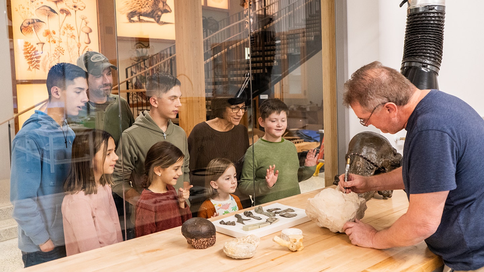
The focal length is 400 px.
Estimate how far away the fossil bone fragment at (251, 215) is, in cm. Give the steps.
Opposite edges: (243, 213), (261, 218)
Actual size ≈ 11.4 cm
Size in the image = √((261 − 243)² + (218 − 213)²) = 19 px
Depth = focal length × actual size ÷ size in the image = 400 × 11.4 ÷ 19 = 240.0 cm
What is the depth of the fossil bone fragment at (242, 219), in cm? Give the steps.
Opposite edges: (235, 214), (249, 220)
Actual size ≈ 8.7 cm
Size in the image = √((249 − 235)² + (220 − 214)²) = 15 px
Depth = focal length × actual size ÷ size in the image = 400 × 8.7 ÷ 15 = 232.0 cm
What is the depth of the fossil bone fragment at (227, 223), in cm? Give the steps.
Opposite edges: (219, 222), (235, 223)
Actual size ≈ 9.3 cm
Size in the image = √((235 − 219)² + (223 − 222)²) = 16 px
Depth = focal length × actual size ÷ size in the image = 400 × 9.3 ÷ 16 = 232.5 cm
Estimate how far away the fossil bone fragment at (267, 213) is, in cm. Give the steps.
Opposite edges: (254, 208), (275, 214)
Actual size ≈ 13.4 cm
Size in the image = √((275 − 254)² + (214 − 208)²) = 22 px
Depth = focal length × actual size ÷ size in the image = 400 × 13.4 ÷ 22 = 243.6 cm
